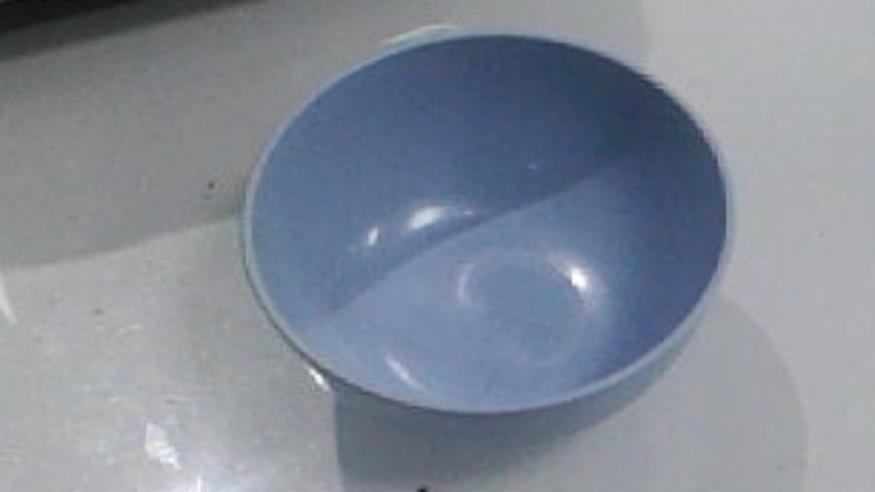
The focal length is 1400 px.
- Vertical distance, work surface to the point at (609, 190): 2.3 centimeters
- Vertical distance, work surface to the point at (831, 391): 0.0 centimeters
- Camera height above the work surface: 34.9 centimeters
